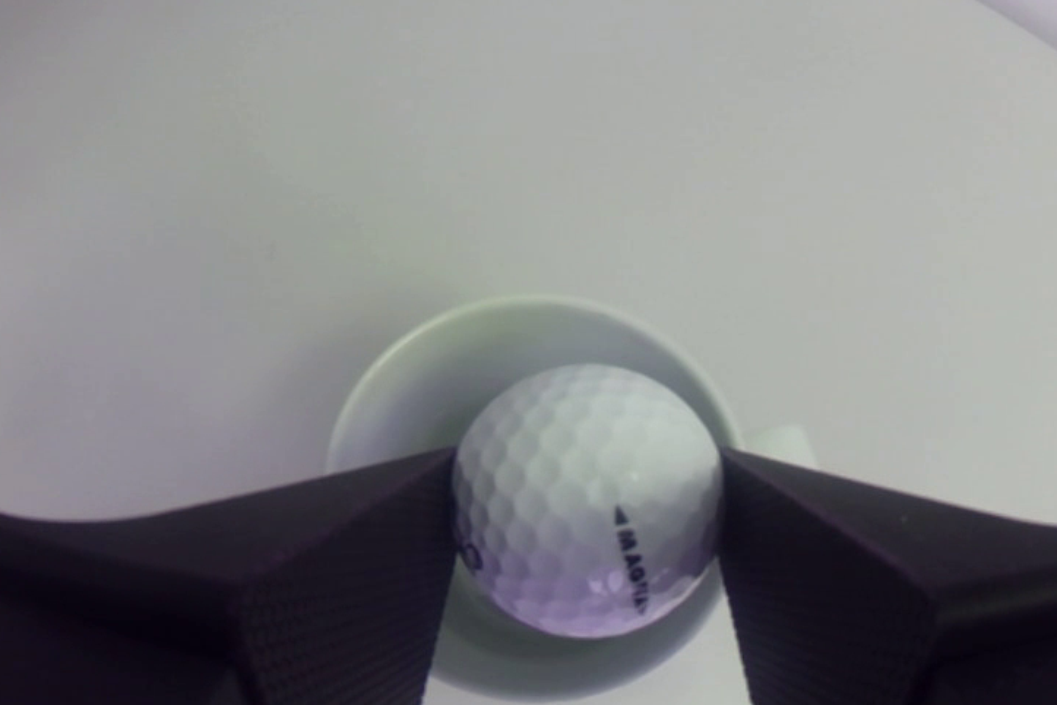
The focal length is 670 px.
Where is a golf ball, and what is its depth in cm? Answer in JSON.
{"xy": [582, 506], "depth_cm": 11.2}
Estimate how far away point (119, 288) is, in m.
0.240
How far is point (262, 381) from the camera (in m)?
0.228
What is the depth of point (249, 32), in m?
0.321
